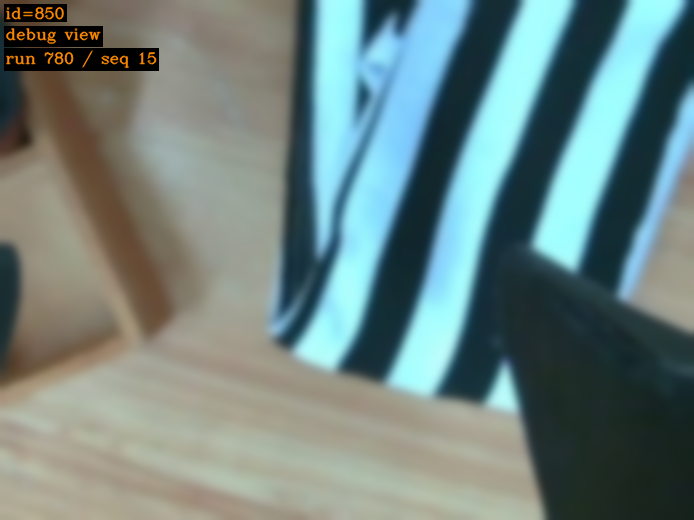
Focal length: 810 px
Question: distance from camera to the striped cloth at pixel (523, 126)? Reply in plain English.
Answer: The camera sees the striped cloth at pixel (523, 126) at a depth of 311 millimetres.

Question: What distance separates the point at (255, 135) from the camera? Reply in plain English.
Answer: The camera is separated from the point at (255, 135) by 342 millimetres.

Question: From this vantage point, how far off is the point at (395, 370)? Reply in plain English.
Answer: In camera coordinates, the point at (395, 370) has a depth of 319 millimetres.

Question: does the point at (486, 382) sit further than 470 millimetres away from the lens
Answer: no

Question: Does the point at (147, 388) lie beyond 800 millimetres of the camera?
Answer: no

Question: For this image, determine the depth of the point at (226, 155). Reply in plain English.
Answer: The point at (226, 155) is at a depth of 344 millimetres.

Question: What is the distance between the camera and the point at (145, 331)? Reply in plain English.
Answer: Measured from the camera, the point at (145, 331) is 317 millimetres away.

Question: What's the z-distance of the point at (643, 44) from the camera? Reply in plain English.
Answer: Seen from the camera, the point at (643, 44) lies at a depth of 305 millimetres.

